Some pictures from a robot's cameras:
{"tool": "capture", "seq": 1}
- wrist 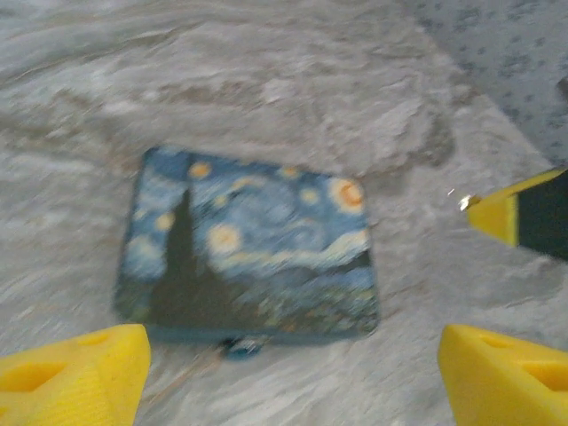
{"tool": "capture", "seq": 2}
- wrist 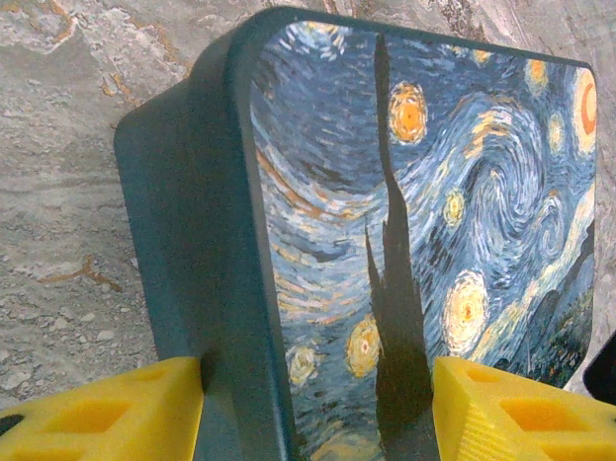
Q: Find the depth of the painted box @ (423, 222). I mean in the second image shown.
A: 0.086 m.
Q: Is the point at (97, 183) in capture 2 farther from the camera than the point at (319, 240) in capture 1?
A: No.
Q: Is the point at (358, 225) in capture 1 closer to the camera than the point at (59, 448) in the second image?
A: No.
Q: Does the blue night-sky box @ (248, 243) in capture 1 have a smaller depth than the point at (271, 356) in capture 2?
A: No.
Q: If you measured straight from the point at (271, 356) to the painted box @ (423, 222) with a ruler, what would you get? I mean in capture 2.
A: 0.045 m.
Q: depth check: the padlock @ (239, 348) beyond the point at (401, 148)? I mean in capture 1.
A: No.
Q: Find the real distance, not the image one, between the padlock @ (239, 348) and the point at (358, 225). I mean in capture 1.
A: 0.130 m.
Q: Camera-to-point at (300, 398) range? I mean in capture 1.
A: 0.276 m.
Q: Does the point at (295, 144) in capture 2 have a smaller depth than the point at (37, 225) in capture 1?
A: Yes.
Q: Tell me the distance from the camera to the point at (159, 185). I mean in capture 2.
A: 0.088 m.
